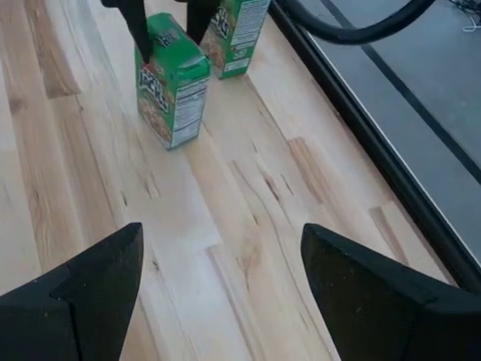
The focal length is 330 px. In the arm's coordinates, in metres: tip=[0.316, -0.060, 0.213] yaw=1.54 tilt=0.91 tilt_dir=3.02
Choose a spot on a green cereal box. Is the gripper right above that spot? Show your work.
Green cereal box: at (173, 76)
Where the gripper would land: (181, 326)
Gap right in the picture ≈ -0.019 m
Gap up in the picture ≈ 0.189 m
Picture right, in the arm's axes = (cos(yaw), sin(yaw)) = (cos(1.54), sin(1.54)) = (0.031, 1.000)
Picture up, in the arm's axes = (-sin(yaw), cos(yaw)) = (-1.000, 0.031)
Move = gap right * picture right + gap up * picture up = -0.019 * (0.031, 1.000) + 0.189 * (-1.000, 0.031) = (-0.190, -0.013) m
New position = tip + move = (0.316, -0.060) + (-0.190, -0.013) = (0.126, -0.073) m
Distance to move = sqrt((-0.190)^2 + (-0.013)^2) = 0.190 m
Lined up (within 0.02 m)? 0.190 >= 0.02, so no
